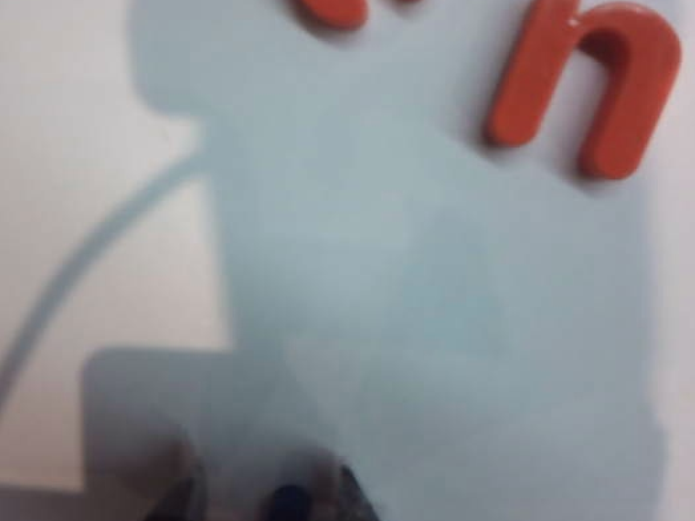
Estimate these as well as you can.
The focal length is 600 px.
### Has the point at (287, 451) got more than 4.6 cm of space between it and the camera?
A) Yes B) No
A

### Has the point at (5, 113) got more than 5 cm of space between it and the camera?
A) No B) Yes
B

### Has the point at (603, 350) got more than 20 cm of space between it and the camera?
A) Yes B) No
B

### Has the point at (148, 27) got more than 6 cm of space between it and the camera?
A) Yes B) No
A

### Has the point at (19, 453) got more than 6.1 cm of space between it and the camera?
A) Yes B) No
A

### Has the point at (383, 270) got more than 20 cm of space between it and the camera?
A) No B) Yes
A

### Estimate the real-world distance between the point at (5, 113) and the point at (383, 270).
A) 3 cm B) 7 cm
B

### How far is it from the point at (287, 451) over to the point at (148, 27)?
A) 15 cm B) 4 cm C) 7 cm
C

